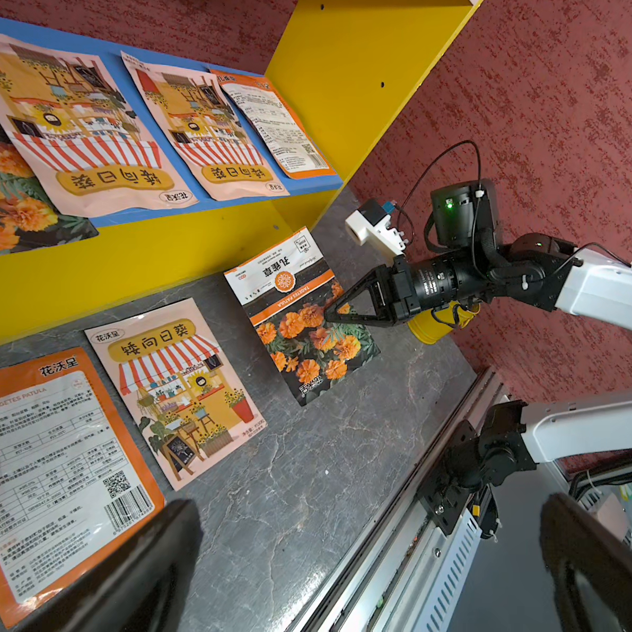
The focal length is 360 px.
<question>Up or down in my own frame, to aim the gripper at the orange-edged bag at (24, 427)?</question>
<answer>Down</answer>
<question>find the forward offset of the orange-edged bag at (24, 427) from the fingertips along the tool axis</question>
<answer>15.7cm</answer>
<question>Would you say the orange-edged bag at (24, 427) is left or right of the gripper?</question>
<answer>Left</answer>
